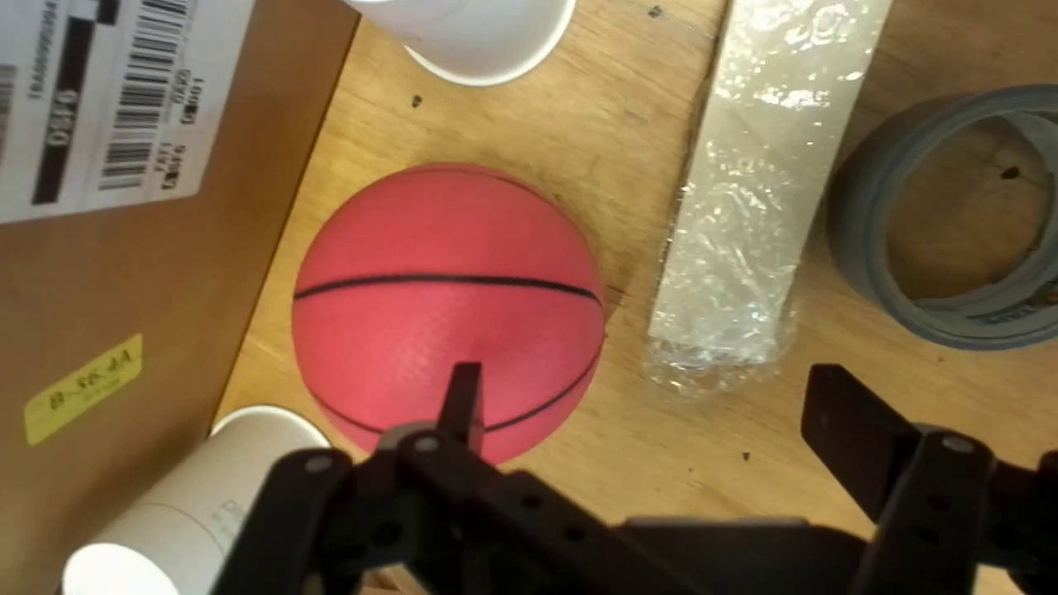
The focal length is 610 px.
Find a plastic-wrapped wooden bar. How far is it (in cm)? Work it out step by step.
Position in the image: (744, 207)
Endpoints: (685, 167), (818, 207)
Span in pixels = √((818 - 685)² + (207 - 167)²) = 139 px
True span ≈ 5.7 cm
Distance = focal length × true span / span in pixels = 610 × 5.7 / 139 = 25.0 cm
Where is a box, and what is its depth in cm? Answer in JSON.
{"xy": [123, 282], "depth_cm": 21.5}
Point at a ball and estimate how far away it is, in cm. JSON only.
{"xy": [446, 320], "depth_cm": 18.6}
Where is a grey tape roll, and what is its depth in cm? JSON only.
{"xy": [860, 216], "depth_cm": 22.1}
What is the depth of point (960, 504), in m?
0.09
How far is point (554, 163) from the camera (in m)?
0.28
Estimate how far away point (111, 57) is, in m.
0.17
